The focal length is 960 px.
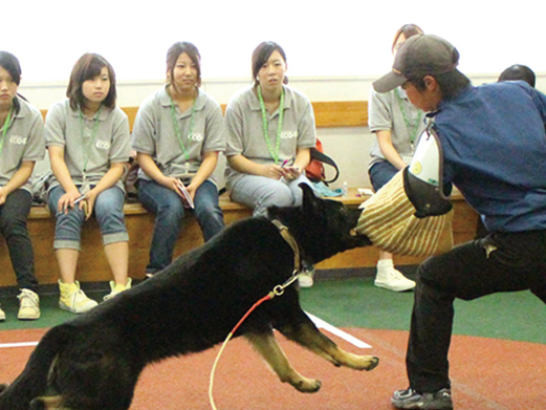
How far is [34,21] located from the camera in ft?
26.3

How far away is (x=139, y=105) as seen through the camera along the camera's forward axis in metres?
7.88

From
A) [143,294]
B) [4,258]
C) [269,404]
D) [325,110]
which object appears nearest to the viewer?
[143,294]

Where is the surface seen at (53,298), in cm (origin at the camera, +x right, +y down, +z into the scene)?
(-154, 66, 679)

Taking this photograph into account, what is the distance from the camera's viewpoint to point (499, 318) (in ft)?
19.4

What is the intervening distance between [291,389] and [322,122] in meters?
3.99

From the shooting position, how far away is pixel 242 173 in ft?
23.6

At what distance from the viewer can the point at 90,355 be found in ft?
11.3

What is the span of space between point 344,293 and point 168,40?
2.89 meters

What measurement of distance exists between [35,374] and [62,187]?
11.2ft

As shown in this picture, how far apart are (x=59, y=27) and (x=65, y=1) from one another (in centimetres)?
22

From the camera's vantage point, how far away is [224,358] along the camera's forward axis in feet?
16.7

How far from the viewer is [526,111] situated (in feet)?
12.5

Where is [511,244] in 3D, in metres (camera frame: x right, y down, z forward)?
(0.97, 0.16, 3.85)

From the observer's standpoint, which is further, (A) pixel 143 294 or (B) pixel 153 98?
(B) pixel 153 98

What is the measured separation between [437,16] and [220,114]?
273 centimetres

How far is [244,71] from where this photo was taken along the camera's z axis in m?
8.33

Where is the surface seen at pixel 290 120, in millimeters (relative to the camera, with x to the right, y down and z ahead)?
(137, -645, 7288)

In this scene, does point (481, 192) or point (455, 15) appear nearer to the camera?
point (481, 192)

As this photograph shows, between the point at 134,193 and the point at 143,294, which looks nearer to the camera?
the point at 143,294

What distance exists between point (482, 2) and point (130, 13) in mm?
3240

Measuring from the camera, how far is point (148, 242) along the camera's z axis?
277 inches

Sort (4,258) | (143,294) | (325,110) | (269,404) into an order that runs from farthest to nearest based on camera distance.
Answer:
(325,110) → (4,258) → (269,404) → (143,294)
